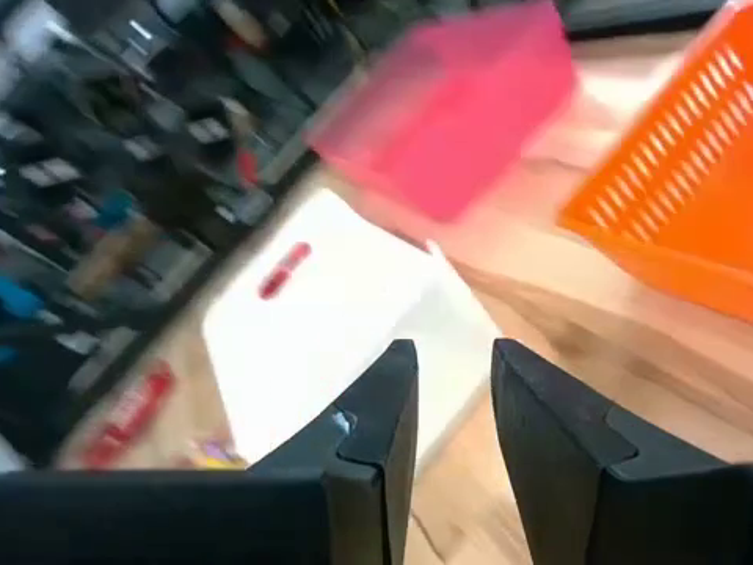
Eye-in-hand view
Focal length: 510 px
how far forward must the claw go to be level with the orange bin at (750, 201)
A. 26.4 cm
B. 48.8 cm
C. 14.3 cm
C
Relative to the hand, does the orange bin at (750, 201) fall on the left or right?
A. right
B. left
A
